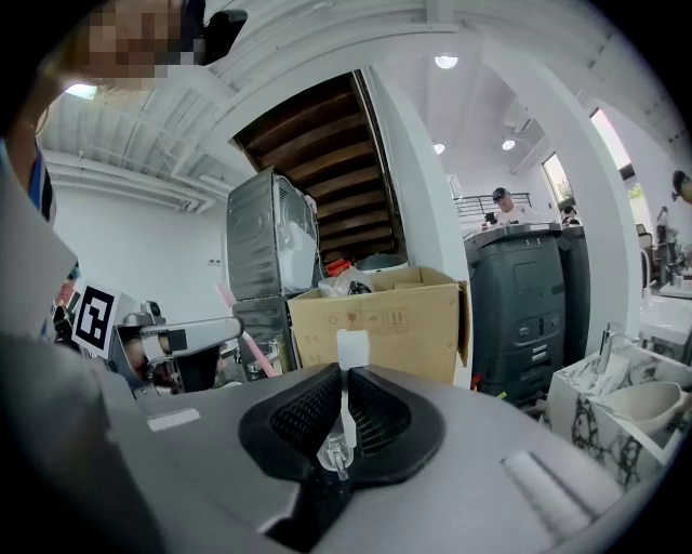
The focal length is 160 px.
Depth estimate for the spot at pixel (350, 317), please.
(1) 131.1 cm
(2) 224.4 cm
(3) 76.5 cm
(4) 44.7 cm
4
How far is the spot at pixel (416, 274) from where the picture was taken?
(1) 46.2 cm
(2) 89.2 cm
2
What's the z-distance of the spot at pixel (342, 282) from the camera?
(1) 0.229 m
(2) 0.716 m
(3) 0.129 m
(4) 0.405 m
2
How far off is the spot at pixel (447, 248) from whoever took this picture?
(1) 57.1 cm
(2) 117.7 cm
1
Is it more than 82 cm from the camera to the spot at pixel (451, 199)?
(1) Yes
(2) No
2
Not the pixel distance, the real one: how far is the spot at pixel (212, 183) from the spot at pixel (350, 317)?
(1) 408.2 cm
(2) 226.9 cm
2
